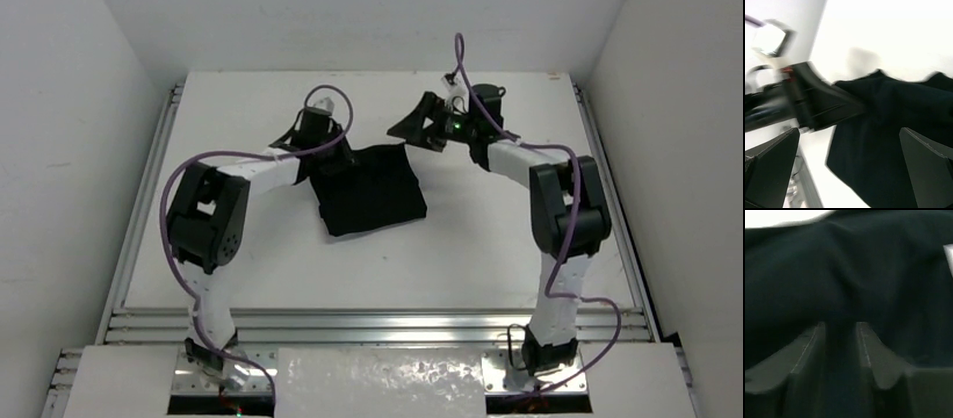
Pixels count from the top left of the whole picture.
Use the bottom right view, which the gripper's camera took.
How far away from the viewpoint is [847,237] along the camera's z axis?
166 mm

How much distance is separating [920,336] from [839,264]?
97 mm

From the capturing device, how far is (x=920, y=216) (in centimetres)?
19.5

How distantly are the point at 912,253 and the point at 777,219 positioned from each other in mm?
94

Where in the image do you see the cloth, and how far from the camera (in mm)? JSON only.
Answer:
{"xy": [834, 271], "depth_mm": 163}

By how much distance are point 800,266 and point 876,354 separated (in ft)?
0.251

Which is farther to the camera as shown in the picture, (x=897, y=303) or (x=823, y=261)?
(x=897, y=303)

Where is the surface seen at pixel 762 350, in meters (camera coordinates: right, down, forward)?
(-0.047, 0.020, 0.156)

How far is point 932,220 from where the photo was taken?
0.198 meters

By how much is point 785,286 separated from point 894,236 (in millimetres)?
80

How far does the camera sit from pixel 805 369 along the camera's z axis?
0.089 metres

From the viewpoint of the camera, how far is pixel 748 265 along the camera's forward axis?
148mm

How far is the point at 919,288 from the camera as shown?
0.706ft

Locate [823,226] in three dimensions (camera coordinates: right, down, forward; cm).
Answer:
(-1.5, -5.2, 16.5)

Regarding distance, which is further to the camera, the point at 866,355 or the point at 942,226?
the point at 942,226

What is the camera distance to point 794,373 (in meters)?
0.081

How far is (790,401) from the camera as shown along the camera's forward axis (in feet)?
0.225

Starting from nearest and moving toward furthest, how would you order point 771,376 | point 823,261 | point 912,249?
point 771,376 → point 823,261 → point 912,249
